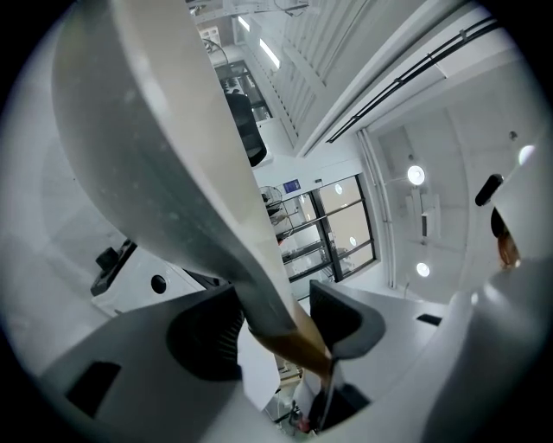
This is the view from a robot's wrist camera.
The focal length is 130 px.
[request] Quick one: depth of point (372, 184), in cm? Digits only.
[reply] 384.0
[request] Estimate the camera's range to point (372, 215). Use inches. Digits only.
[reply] 160.3
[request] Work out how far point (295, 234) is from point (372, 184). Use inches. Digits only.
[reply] 125.2
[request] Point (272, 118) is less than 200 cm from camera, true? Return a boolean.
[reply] False
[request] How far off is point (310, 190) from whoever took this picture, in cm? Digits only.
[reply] 383.1
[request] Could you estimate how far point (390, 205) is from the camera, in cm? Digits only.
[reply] 370.0
